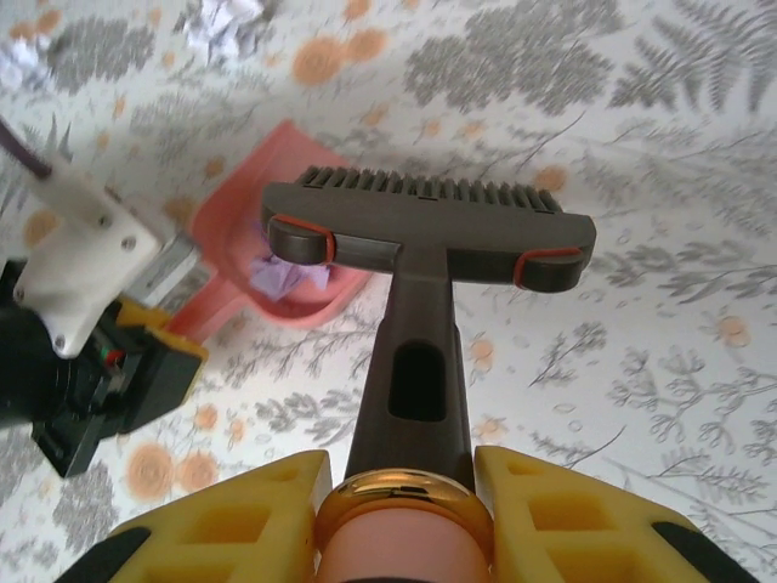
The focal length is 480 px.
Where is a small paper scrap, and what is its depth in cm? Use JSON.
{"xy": [26, 69], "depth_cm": 44.7}
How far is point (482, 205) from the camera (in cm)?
20.5
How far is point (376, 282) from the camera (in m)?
0.326
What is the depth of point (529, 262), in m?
0.175
